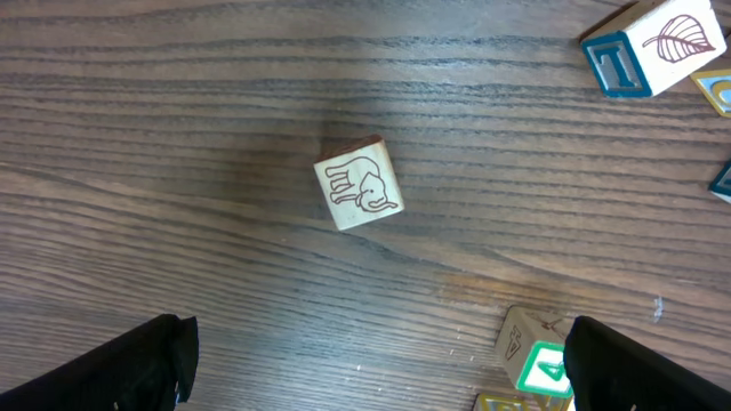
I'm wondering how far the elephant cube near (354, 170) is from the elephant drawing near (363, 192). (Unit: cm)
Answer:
About 1.0 cm
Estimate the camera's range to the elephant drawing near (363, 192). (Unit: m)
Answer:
About 0.151 m
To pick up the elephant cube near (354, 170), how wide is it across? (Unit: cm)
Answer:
About 2.9 cm
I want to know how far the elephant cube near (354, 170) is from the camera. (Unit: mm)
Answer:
About 149 mm
